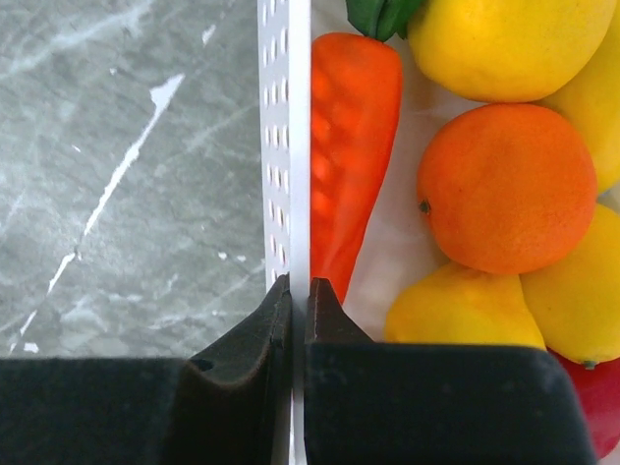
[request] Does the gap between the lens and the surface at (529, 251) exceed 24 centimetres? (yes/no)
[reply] no
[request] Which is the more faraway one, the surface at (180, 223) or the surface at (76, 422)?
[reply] surface at (180, 223)
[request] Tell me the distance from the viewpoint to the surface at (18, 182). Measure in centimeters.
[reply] 22.5
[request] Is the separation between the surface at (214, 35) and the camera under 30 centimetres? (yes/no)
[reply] yes
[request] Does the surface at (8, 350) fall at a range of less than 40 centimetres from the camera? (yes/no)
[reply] yes
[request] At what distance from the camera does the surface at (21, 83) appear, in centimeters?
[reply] 21.4
